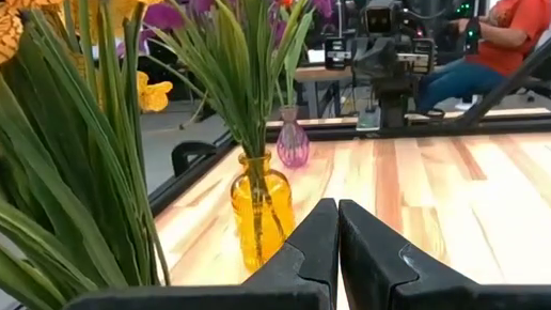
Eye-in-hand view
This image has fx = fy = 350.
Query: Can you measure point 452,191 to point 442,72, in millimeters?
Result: They're about 2149 mm apart.
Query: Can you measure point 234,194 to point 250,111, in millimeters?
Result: They're about 91 mm apart.
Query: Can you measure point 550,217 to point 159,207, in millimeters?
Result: They're about 539 mm apart.
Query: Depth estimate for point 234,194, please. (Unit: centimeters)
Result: It's about 36.3 cm away.
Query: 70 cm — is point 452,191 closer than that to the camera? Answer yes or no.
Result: Yes
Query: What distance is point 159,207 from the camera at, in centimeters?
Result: 55.6 cm.
